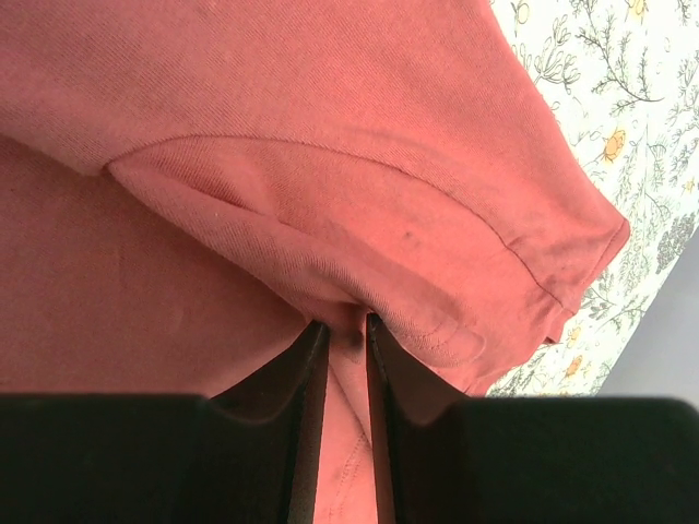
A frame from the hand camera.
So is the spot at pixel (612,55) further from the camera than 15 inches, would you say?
No.
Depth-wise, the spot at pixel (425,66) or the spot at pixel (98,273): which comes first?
It's the spot at pixel (98,273).
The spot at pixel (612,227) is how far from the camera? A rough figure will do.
About 9 inches from the camera.
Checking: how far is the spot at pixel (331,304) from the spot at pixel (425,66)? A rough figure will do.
Around 3 inches.
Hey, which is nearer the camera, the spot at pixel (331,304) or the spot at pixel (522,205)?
The spot at pixel (331,304) is nearer.
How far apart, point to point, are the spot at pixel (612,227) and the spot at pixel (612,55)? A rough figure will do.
roughly 3 inches
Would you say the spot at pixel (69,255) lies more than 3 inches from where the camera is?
Yes.
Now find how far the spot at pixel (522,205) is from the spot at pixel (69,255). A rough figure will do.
Approximately 7 inches.
